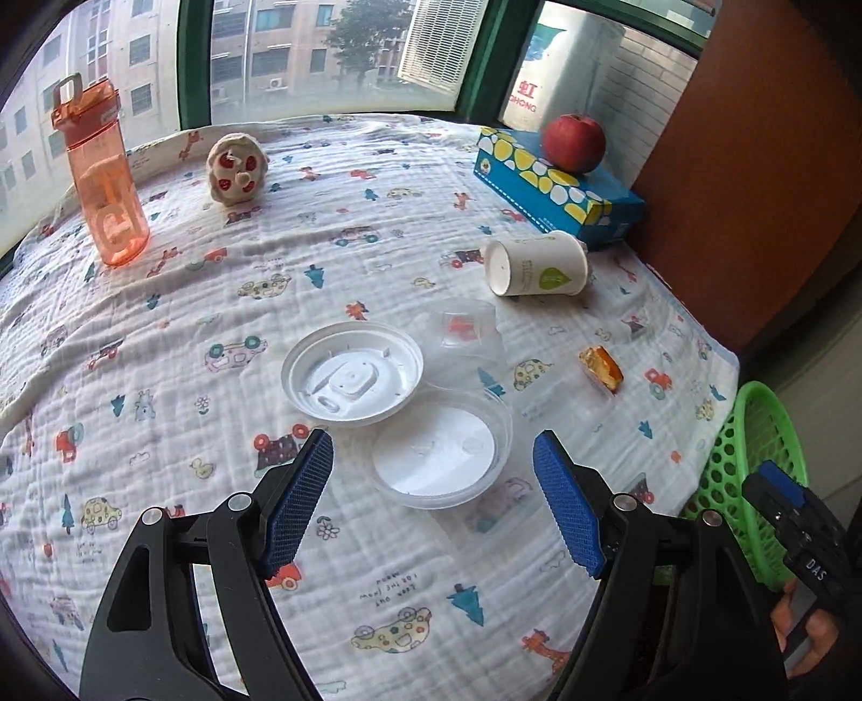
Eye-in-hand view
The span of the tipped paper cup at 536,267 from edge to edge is 55mm.
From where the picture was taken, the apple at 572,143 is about 327mm away.
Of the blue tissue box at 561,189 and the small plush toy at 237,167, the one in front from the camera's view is the small plush toy.
